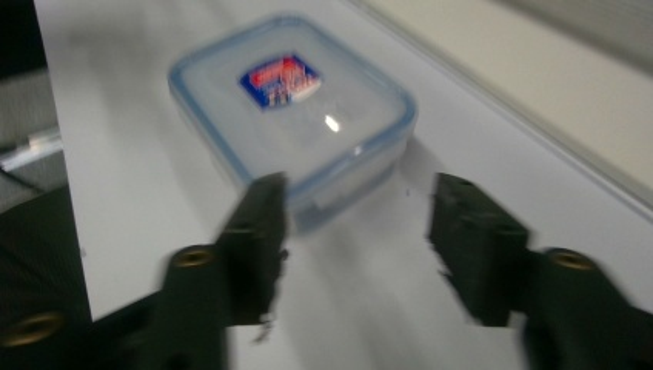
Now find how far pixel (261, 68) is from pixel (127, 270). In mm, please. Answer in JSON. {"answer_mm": 126}
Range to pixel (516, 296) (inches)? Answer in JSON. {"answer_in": 2.9}
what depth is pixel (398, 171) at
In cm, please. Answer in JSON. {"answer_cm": 19.6}
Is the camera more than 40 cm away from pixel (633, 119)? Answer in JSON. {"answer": false}
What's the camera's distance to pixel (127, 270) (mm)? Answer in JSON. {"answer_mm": 171}
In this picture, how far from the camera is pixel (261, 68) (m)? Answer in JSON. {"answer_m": 0.177}
